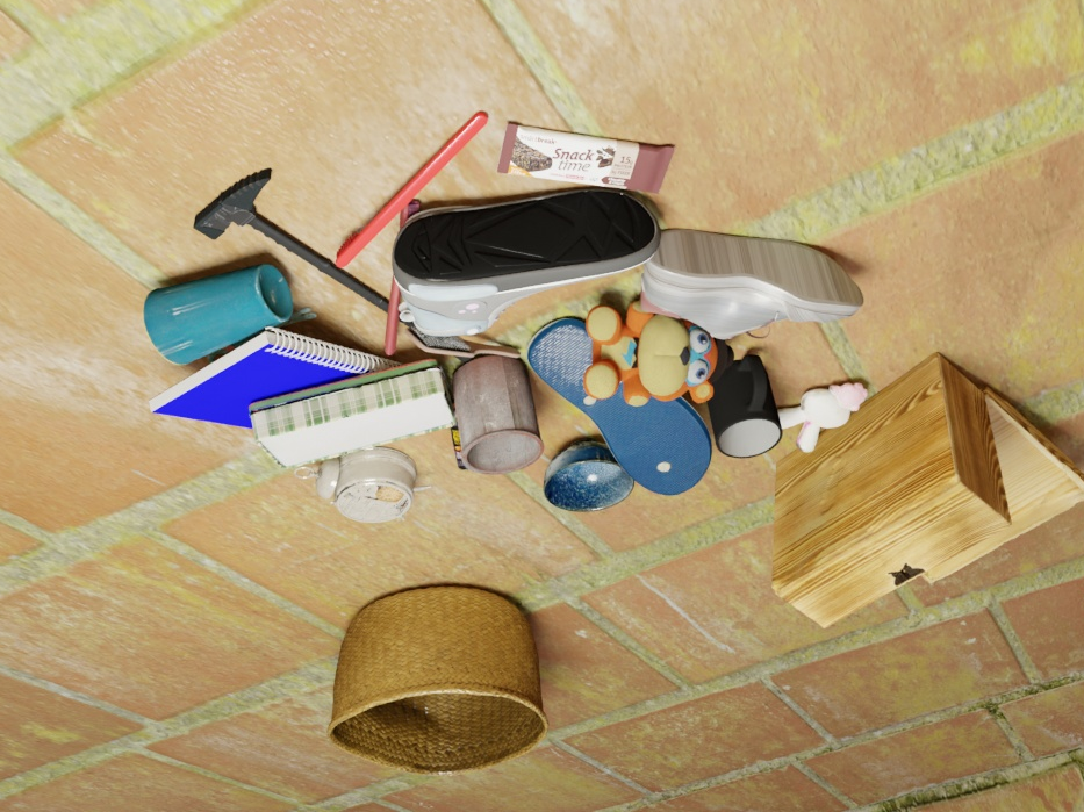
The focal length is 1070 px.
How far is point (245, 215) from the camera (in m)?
1.067
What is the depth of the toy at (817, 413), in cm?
131.8
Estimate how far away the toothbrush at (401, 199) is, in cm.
98.2
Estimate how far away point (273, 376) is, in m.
1.112
